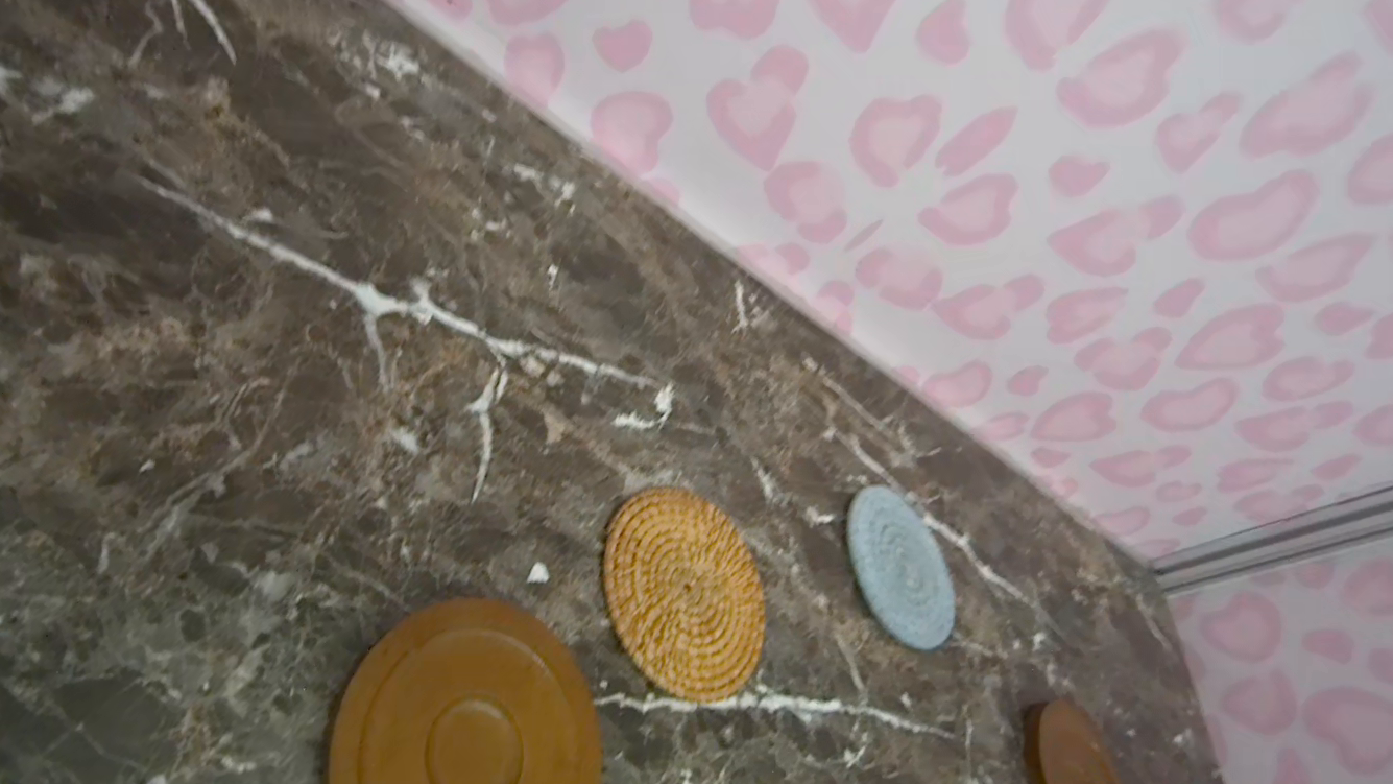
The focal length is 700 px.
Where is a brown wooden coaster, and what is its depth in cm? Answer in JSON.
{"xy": [461, 766], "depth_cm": 26.6}
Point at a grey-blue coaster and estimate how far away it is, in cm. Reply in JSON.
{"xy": [893, 549], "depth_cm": 48.8}
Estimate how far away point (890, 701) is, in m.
0.431
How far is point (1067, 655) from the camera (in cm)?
58.5
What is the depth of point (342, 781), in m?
0.238
